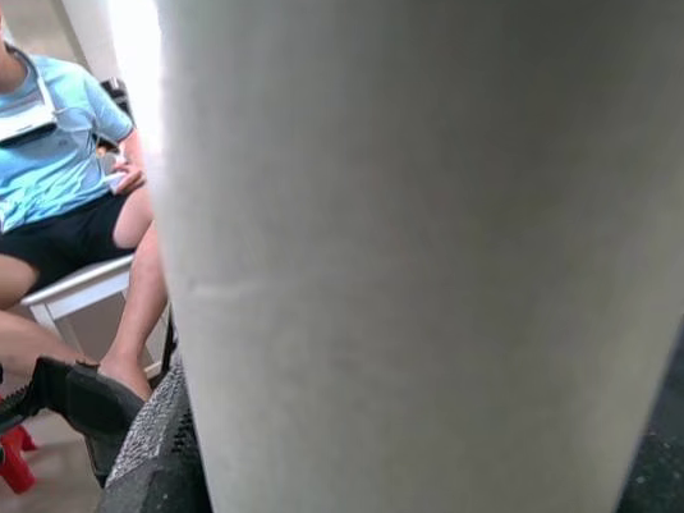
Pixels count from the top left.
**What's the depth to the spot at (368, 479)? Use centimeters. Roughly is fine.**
Approximately 6 centimeters.

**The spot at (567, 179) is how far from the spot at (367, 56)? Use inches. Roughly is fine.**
1 inch or so.

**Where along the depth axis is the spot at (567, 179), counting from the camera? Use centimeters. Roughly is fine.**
5 centimeters or so.

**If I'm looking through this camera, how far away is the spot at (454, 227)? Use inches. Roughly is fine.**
Roughly 2 inches.

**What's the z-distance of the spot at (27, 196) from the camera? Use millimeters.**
The camera is 1089 millimeters from the spot at (27, 196).

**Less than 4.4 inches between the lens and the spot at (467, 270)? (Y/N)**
Y

